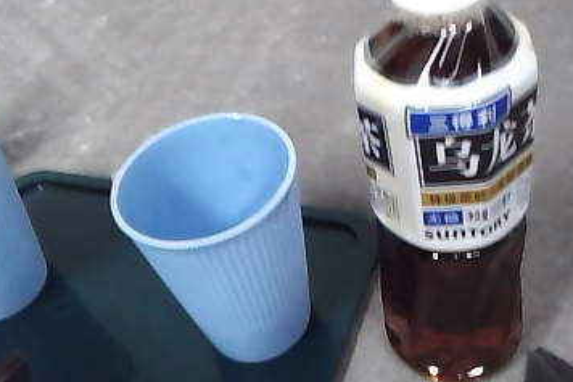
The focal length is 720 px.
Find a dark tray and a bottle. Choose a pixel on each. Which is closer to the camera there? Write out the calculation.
Dark tray: pixel (126, 371), depth ≈ 37.6 cm
Bottle: pixel (445, 78), depth ≈ 22.3 cm
Comparison: 22.3 < 37.6
Closer to the camera: bottle
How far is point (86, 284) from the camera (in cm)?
42.3
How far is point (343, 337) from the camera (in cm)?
36.2
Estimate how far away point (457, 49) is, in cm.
22.3
